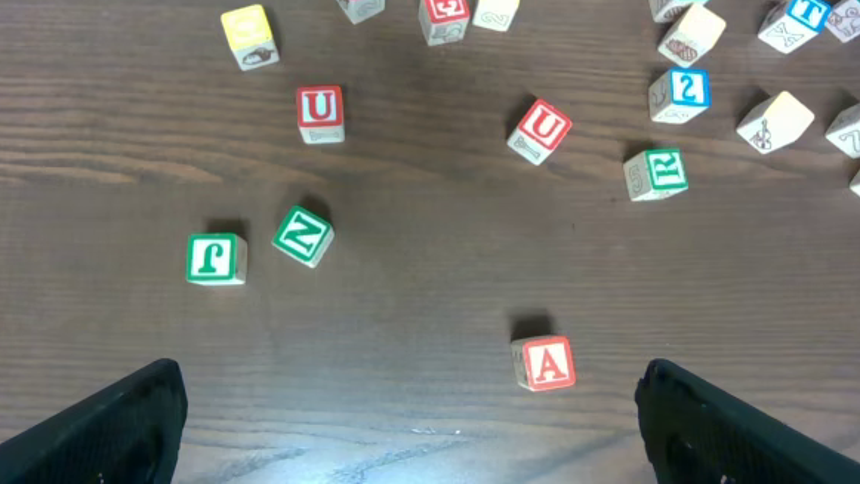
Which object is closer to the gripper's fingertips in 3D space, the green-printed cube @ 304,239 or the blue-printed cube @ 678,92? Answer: green-printed cube
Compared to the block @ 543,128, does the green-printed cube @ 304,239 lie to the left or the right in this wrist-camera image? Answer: left
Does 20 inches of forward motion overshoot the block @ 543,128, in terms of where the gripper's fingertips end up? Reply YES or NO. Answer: YES.
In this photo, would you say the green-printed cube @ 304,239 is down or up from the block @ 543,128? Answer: down
